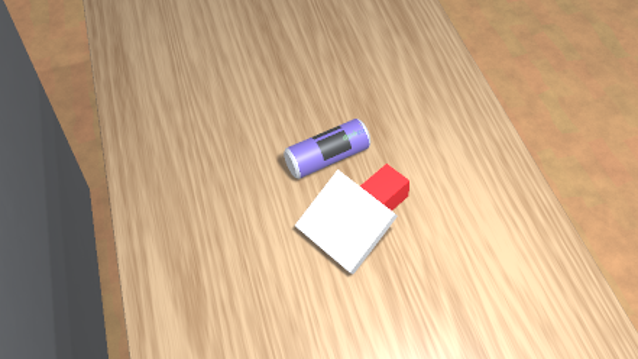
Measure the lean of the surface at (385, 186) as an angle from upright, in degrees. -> 90 deg
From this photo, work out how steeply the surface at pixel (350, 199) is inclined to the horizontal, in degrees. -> 27 deg
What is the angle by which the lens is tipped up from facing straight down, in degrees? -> 37 deg
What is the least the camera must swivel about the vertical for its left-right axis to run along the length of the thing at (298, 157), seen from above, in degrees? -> 27 deg
